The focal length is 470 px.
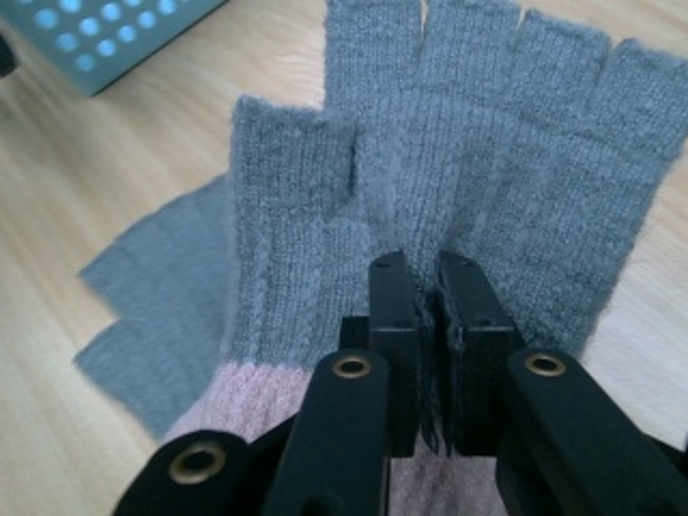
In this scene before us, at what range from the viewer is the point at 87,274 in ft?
0.847

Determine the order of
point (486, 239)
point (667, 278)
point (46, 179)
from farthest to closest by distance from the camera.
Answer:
point (46, 179) > point (667, 278) > point (486, 239)

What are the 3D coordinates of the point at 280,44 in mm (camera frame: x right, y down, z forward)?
(-40, -137, 303)

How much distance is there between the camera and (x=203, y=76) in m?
0.302

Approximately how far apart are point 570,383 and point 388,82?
2.82 inches

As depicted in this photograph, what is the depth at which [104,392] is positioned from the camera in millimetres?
233

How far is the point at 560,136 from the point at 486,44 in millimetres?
25

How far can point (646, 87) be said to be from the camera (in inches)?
3.68

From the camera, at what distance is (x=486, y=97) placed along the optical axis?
0.097 m

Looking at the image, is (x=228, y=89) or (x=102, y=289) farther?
(x=228, y=89)

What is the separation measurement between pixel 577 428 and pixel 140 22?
0.330 m

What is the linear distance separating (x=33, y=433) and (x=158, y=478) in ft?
0.739

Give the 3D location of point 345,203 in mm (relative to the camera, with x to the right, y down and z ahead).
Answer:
(1, -12, 105)

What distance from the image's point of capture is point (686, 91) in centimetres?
9.2

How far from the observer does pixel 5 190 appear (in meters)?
0.292

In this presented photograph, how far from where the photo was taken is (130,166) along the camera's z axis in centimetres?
28.3

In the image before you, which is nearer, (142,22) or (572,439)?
(572,439)

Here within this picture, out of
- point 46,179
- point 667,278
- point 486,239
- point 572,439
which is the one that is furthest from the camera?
point 46,179

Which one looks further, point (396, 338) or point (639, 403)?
point (639, 403)

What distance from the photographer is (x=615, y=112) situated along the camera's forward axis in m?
0.094

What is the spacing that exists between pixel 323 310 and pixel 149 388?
0.158m

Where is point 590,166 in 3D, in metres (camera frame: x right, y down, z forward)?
(0.052, -0.019, 0.094)

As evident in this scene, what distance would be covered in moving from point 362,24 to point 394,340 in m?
0.071
